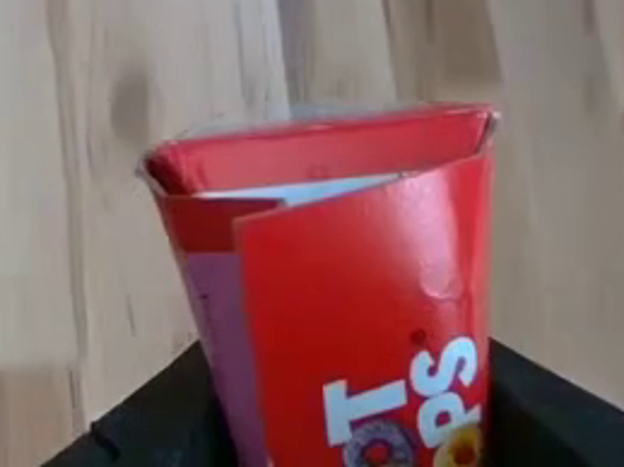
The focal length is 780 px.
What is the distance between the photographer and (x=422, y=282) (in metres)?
0.08

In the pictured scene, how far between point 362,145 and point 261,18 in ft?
0.87

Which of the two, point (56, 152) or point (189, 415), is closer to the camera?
point (189, 415)

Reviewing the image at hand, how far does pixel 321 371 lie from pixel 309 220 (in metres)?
0.01

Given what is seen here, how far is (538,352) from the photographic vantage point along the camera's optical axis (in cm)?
30.0

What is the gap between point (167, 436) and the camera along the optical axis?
0.07 meters

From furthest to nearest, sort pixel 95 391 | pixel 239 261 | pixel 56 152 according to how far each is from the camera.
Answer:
pixel 56 152 > pixel 95 391 > pixel 239 261

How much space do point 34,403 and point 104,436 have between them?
9.71 inches

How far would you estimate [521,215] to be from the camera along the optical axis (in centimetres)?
31.1

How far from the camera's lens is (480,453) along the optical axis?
0.277 ft

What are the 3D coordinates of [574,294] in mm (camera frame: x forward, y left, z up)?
(304, -100, -24)

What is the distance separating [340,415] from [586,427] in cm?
2.3

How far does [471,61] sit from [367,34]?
0.146ft

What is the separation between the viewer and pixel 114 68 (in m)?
0.33

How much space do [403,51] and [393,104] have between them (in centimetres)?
2.4

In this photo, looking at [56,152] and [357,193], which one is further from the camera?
[56,152]

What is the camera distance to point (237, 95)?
0.33 meters

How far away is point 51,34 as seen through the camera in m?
0.33

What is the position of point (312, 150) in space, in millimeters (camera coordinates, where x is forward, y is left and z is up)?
(81, 0, 9)

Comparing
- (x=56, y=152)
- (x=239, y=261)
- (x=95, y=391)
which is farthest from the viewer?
(x=56, y=152)

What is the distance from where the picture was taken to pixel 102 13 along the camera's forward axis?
0.33 m

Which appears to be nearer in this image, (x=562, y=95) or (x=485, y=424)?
(x=485, y=424)

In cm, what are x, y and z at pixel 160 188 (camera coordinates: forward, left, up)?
(8.2, 1.6, 0.5)
